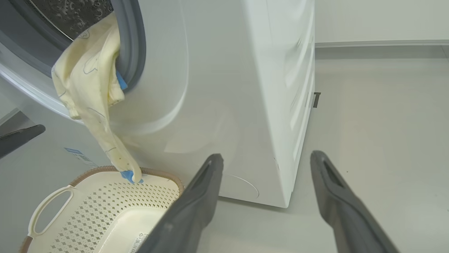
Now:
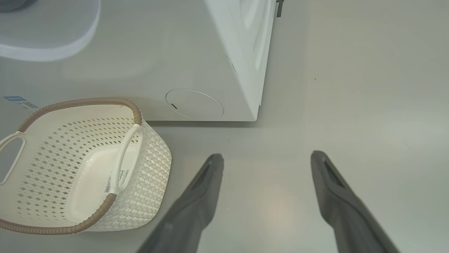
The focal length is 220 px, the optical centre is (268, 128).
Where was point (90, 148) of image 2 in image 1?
[125, 206]
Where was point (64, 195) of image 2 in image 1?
[90, 251]
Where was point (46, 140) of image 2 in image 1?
[91, 195]
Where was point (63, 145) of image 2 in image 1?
[103, 201]
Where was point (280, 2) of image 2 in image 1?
[317, 94]
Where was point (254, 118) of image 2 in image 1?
[286, 205]
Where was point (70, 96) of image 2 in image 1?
hidden
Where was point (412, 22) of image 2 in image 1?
[443, 127]
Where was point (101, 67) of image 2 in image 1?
[162, 145]
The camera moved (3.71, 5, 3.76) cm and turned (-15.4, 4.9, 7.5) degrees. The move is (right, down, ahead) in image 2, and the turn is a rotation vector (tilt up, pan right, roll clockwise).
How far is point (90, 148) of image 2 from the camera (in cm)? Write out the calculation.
Match in image 1: (125, 206)
Lens distortion: too large to triangulate
Estimated depth ~ 49.8 cm
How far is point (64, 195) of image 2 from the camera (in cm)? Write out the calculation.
Match in image 1: (90, 251)
Lens distortion: too large to triangulate
Estimated depth ~ 45.4 cm
